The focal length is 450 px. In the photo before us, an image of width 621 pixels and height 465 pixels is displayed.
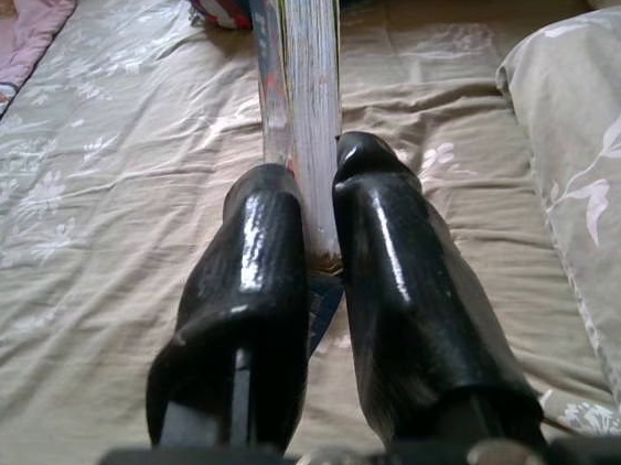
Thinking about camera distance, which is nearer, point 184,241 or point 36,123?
point 184,241

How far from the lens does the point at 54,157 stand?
0.70 meters

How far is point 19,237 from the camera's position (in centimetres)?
59.5

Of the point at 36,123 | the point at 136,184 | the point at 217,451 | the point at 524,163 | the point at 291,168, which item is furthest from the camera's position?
the point at 36,123

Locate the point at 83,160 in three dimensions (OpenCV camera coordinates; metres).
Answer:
(-0.355, -0.112, 0.678)

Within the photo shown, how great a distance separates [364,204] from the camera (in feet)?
0.24

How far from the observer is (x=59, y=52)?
2.950 ft

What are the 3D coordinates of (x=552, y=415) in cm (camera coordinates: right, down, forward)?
(18.9, 14.4, 34.2)

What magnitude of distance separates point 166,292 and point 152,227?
111 millimetres

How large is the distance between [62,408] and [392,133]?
491mm

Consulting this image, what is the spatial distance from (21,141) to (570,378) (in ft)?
2.78

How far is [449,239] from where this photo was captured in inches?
2.98

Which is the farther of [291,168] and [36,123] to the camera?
[36,123]

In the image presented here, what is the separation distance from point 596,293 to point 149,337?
1.377 ft

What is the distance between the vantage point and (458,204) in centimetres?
50.4

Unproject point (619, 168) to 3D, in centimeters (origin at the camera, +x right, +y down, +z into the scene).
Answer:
(26.0, -5.4, 36.8)

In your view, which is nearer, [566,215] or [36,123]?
[566,215]

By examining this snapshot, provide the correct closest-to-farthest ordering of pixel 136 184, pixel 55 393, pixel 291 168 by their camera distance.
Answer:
pixel 291 168 < pixel 55 393 < pixel 136 184

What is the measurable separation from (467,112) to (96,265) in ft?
1.69

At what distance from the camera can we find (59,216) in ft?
2.00

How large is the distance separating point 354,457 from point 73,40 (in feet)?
3.59

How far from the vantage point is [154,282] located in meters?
0.50

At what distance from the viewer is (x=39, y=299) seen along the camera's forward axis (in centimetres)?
51.9
